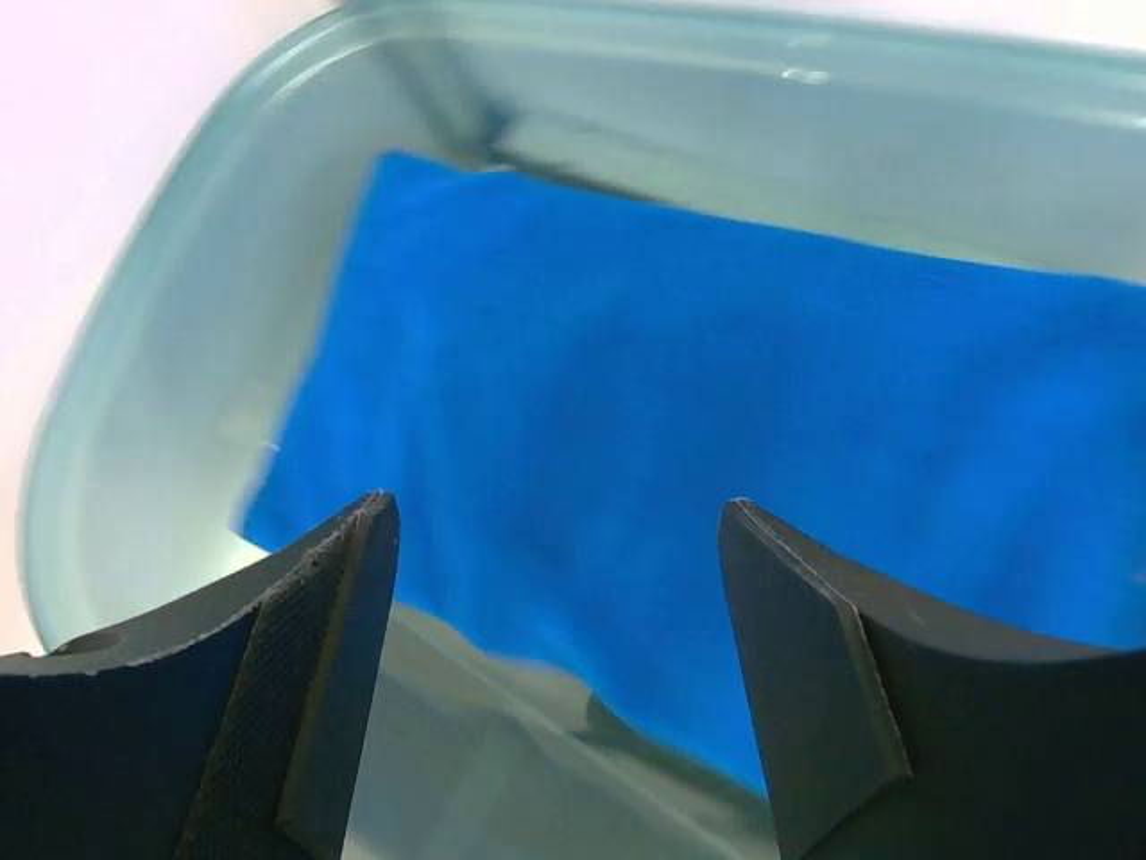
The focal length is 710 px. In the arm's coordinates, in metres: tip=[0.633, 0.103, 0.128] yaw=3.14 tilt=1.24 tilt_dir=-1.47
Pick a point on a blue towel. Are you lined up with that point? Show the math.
Blue towel: at (566, 368)
Spot straight below the gripper: (632, 572)
Error right in the picture ≈ -0.021 m
Error up in the picture ≈ 0.072 m
Picture right, in the arm's axes = (cos(yaw), sin(yaw)) = (cos(3.14), sin(3.14)) = (-1.000, 0.002)
Picture up, in the arm's axes = (-sin(yaw), cos(yaw)) = (-0.002, -1.000)
Move = error right * picture right + error up * picture up = -0.021 * (-1.000, 0.002) + 0.072 * (-0.002, -1.000) = (0.021, -0.072) m
Target = tip + move = (0.633, 0.103) + (0.021, -0.072) = (0.654, 0.031) m
Length of the move = sqrt(0.021^2 + (-0.072)^2) = 0.075 m
Lined up (within 0.02 m)? 0.075 >= 0.02, so no
